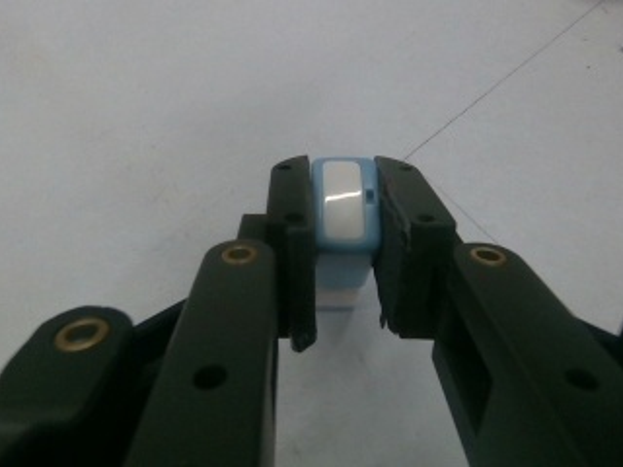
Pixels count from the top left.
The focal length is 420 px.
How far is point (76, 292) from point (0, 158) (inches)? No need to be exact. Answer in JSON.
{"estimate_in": 3}
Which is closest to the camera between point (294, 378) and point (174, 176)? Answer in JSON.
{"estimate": "point (294, 378)"}
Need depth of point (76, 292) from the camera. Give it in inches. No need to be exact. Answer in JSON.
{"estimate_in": 6}
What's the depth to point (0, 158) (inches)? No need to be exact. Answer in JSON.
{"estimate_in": 7}
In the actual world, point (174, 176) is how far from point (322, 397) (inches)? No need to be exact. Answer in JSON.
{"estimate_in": 4}
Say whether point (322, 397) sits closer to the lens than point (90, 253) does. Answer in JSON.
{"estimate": true}
